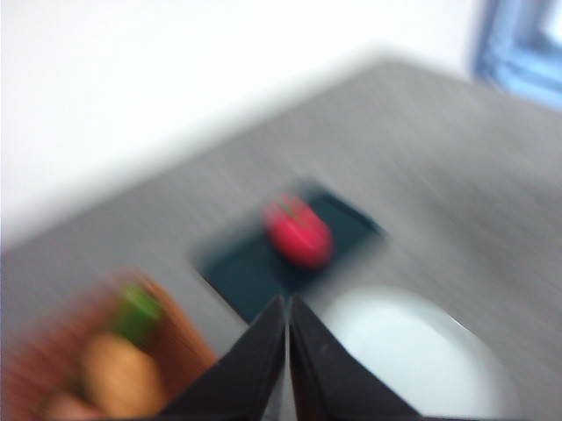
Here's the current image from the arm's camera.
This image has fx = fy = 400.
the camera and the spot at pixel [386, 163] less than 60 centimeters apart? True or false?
False
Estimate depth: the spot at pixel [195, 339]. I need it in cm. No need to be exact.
43 centimeters
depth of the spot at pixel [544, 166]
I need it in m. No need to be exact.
0.75 meters
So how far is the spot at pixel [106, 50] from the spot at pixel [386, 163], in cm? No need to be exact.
52 centimeters
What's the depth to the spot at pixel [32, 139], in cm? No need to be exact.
63 centimeters
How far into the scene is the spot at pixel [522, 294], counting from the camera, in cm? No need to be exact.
54 centimeters
